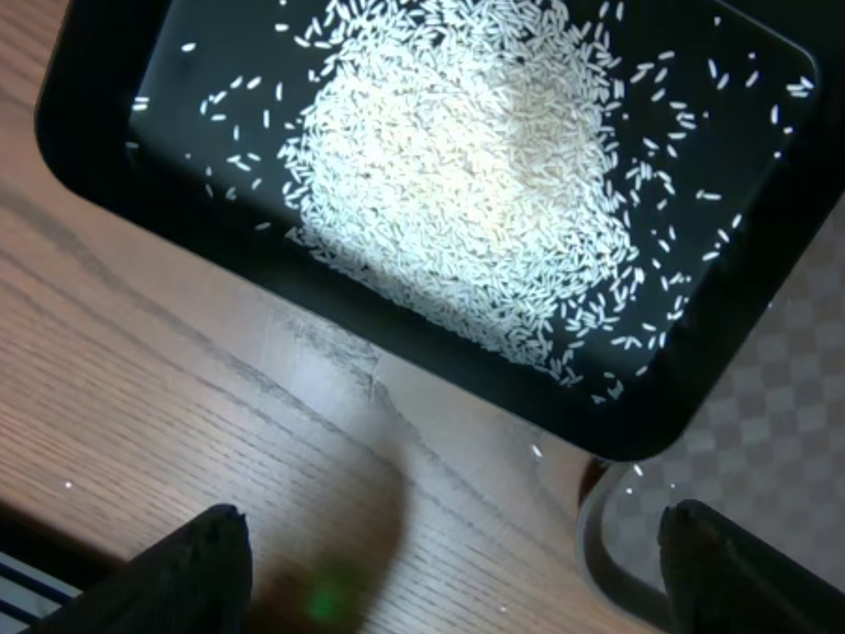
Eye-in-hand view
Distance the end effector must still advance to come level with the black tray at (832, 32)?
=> The black tray at (832, 32) lies ahead of the gripper tips, along the gripper axis, by 17.5 centimetres.
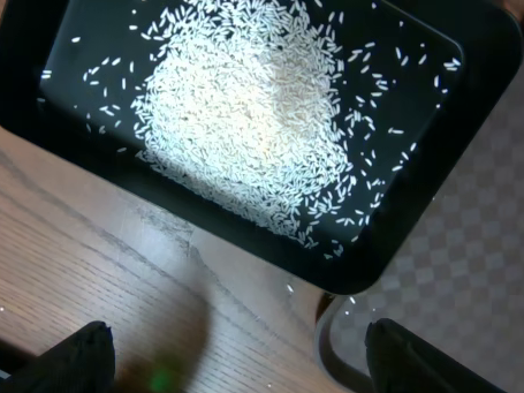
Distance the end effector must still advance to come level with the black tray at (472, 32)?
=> The black tray at (472, 32) lies ahead of the gripper tips, along the gripper axis, by 17.6 centimetres.
